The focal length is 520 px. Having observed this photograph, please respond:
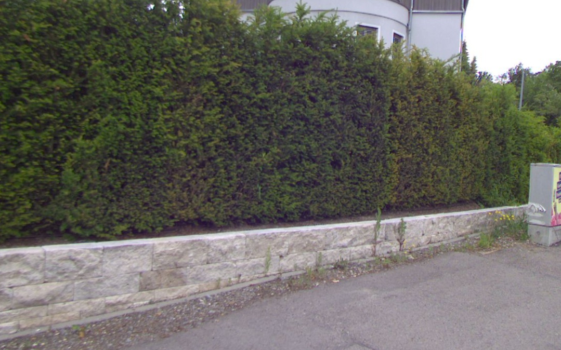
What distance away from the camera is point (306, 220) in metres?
5.85

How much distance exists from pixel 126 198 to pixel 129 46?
4.08 ft

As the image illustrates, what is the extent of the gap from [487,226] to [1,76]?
6.56m

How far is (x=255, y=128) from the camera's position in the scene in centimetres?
533

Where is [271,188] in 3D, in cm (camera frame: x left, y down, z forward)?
(8, 13, 542)

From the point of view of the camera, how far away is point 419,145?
23.2 ft

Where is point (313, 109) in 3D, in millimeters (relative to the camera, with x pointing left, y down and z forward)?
(-376, -705, 5753)

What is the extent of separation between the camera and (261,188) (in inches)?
210

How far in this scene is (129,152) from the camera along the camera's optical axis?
4.49 m

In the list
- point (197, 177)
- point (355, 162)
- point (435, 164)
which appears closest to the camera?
point (197, 177)

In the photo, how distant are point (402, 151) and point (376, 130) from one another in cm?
54

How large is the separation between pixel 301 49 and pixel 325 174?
4.58ft

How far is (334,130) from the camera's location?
6148 mm

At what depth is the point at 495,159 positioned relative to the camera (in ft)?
28.6

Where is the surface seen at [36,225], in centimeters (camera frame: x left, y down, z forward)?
(191, 38, 420)

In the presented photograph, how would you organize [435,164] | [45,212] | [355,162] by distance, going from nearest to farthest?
[45,212] < [355,162] < [435,164]

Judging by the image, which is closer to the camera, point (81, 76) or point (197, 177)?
point (81, 76)

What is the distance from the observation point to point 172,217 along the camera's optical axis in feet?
15.9

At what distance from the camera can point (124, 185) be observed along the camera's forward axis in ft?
14.9

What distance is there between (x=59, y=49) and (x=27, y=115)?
55cm

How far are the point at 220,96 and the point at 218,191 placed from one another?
89 centimetres

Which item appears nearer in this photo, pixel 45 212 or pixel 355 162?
pixel 45 212

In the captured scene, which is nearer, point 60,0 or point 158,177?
point 60,0
